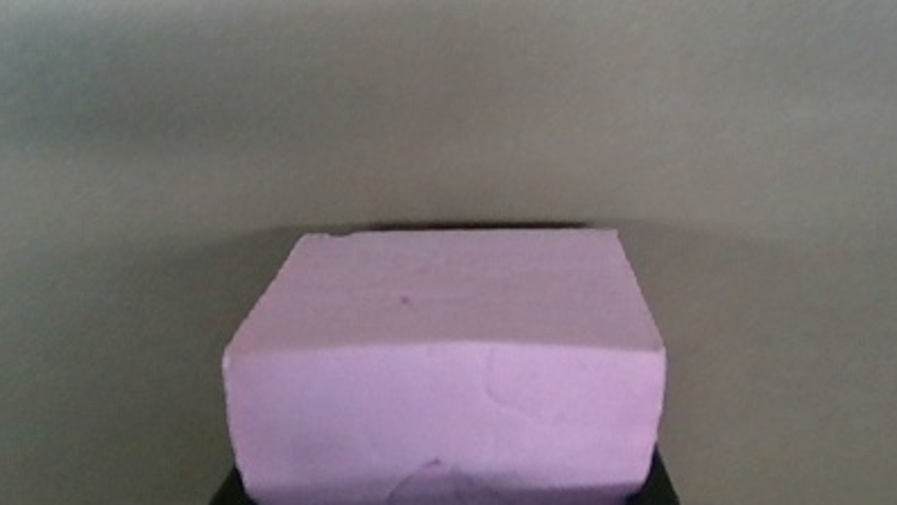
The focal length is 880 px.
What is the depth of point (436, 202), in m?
0.187
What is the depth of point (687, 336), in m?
0.192
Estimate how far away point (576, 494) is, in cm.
12.3
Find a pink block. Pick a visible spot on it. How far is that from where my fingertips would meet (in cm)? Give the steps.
Where the fingertips would meet: at (455, 451), depth ≈ 16.4 cm
Pink block: at (445, 395), depth ≈ 11.8 cm
Forward = object depth − fingertip depth = 11.8 − 16.4 = -4.6 cm
Right of the fingertips ≈ 0.2 cm
Down from the fingertips ≈ -2.4 cm
Straight-line distance = √(forward² + right² + down²) = √((-4.6)² + 0.2² + (-2.4)²) = 5.2 cm
